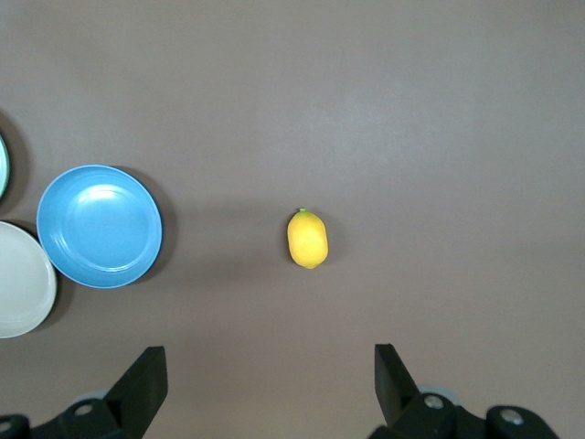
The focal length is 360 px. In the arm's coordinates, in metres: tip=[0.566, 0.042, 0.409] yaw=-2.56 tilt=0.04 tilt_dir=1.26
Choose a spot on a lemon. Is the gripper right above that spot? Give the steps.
Lemon: pixel (307, 235)
Spot straight below the gripper: (293, 225)
Offset right in the image ~ 0.020 m
Offset up in the image ~ -0.013 m
Image right, in the arm's axes = (cos(yaw), sin(yaw)) = (cos(-2.56), sin(-2.56)) = (-0.836, -0.549)
Image up, in the arm's axes = (-sin(yaw), cos(yaw)) = (0.549, -0.836)
Move = offset right * image right + offset up * image up = 0.020 * (-0.836, -0.549) + (-0.013) * (0.549, -0.836) = (-0.024, 0.000) m
Goal = tip + move = (0.566, 0.042) + (-0.024, 0.000) = (0.542, 0.042) m
Distance to move = sqrt((-0.024)**2 + 0.000**2) = 0.024 m
Lined up (within 0.02 m)? 0.024 >= 0.02, so no
